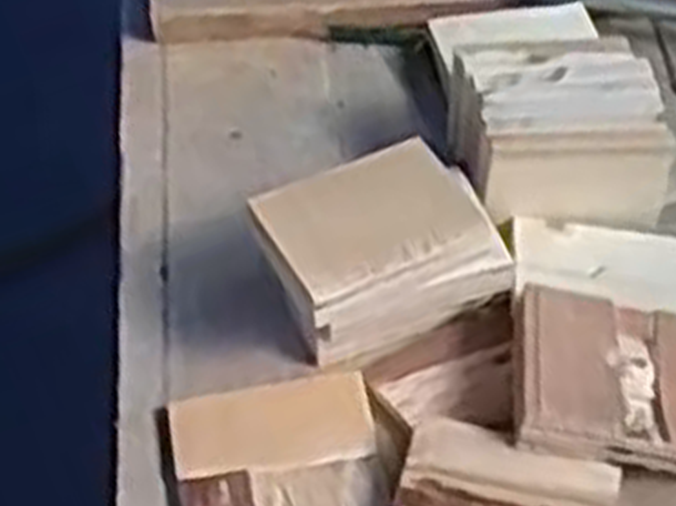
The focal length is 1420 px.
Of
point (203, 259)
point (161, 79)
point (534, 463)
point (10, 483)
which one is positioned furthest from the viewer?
point (10, 483)

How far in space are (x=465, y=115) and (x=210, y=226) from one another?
0.456 feet

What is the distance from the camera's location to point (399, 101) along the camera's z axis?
2.591 feet

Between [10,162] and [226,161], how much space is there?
1.058 m

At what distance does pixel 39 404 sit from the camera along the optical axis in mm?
1405

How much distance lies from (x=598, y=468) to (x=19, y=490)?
35.02 inches

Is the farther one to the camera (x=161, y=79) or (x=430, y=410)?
(x=161, y=79)

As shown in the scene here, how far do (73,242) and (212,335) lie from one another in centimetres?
93.8

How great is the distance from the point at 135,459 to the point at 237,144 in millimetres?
206

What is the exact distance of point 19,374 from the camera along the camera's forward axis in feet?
4.677

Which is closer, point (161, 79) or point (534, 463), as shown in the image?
point (534, 463)

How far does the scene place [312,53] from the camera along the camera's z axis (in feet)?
2.632

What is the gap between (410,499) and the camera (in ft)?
1.896

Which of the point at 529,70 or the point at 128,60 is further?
the point at 128,60

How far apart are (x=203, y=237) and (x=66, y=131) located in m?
1.070

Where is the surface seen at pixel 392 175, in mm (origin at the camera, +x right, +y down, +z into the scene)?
(25, -36, 654)

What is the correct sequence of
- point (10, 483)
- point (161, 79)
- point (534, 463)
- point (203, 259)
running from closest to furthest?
1. point (534, 463)
2. point (203, 259)
3. point (161, 79)
4. point (10, 483)

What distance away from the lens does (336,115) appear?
0.784 meters

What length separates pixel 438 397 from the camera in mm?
631

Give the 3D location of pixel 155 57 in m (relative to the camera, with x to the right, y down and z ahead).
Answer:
(-0.099, -0.107, 0.798)

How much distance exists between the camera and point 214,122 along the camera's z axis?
0.773 m

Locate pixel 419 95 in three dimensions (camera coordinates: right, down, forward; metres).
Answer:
(0.046, -0.088, 0.792)

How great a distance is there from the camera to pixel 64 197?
1.741 metres
